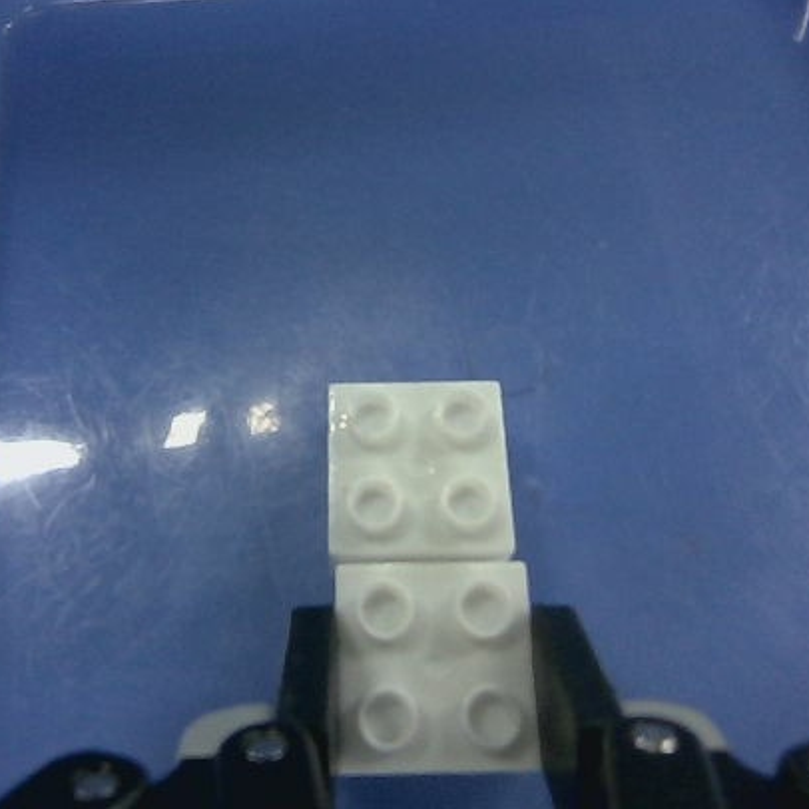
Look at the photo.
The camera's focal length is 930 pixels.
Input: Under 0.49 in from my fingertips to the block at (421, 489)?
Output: No
